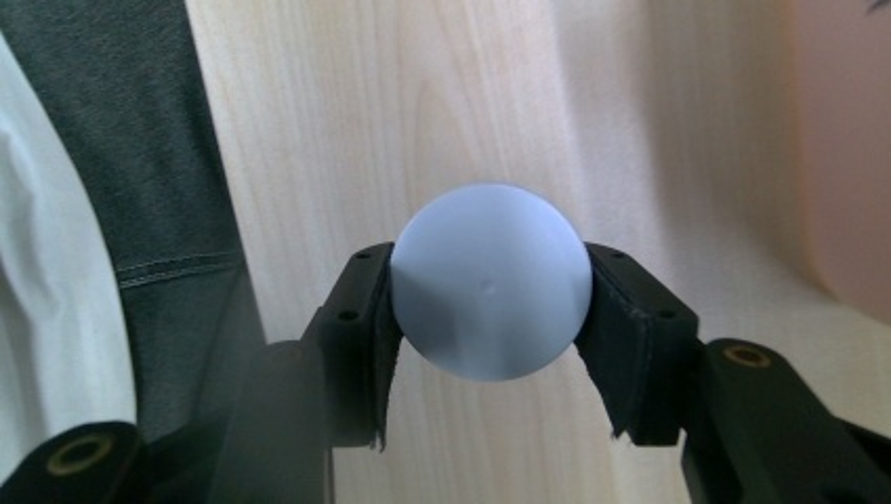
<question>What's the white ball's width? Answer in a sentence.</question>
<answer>From the image, the width of the white ball is estimated at 3.9 centimetres.</answer>
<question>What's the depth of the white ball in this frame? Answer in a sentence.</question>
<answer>Relative to the camera, the white ball sits at a depth of 8.9 centimetres.</answer>
